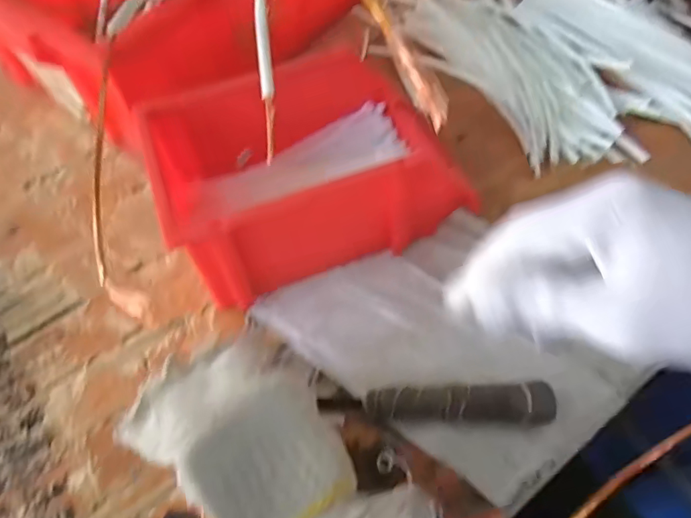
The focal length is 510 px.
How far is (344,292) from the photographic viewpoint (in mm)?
437

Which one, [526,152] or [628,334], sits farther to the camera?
[526,152]

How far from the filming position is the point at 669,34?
0.565m

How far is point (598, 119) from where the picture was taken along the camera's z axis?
1.722 feet

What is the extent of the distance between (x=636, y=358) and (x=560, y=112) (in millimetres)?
383

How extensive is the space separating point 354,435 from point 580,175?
0.341m

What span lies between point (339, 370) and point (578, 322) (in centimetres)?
20.9

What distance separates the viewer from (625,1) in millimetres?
598

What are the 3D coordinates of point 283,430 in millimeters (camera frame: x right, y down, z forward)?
(-32, 89, 267)

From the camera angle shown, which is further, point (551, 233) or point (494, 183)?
point (494, 183)

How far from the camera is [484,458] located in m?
0.367

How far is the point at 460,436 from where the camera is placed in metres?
0.378

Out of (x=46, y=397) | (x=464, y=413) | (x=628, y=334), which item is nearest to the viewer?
(x=628, y=334)

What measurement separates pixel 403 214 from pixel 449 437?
0.173m

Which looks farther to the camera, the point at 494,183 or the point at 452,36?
the point at 452,36

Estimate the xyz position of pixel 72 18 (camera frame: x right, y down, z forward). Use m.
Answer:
(-0.350, -0.308, 0.643)

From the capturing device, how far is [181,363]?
1.082ft

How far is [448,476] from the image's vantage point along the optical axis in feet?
1.175

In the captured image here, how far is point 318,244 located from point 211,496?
210 mm

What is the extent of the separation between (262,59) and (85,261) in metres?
0.249

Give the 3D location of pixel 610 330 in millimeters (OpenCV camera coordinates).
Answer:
(113, 31, 223)

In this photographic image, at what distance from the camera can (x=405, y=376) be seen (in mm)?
396

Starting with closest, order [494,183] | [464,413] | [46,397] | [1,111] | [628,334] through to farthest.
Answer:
[628,334] → [464,413] → [46,397] → [494,183] → [1,111]
